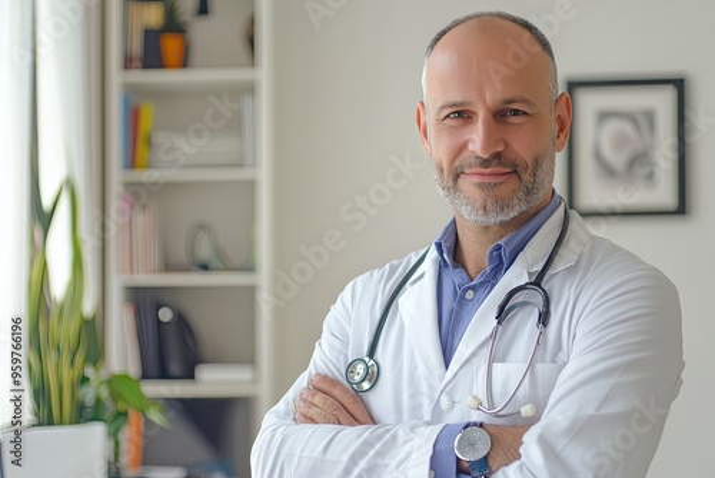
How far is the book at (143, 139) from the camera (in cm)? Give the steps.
Opposite edges: (146, 102), (140, 168)
True size ~ 22.8 cm
Size in pixels = sqrt((146 - 140)**2 + (168 - 102)**2) = 66 px
Focal length ~ 1070 px
Depth = focal length * true size / size in pixels = 1070 * 22.8 / 66 = 369.6 cm
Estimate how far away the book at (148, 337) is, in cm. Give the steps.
Opposite edges: (146, 295), (150, 378)
True size ~ 27.8 cm
Size in pixels = sqrt((150 - 146)**2 + (378 - 295)**2) = 83 px
Depth = focal length * true size / size in pixels = 1070 * 27.8 / 83 = 358.4 cm
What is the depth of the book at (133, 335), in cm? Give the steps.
Opposite edges: (128, 301), (134, 377)
True size ~ 25.2 cm
Size in pixels = sqrt((134 - 128)**2 + (377 - 301)**2) = 76 px
Depth = focal length * true size / size in pixels = 1070 * 25.2 / 76 = 354.8 cm
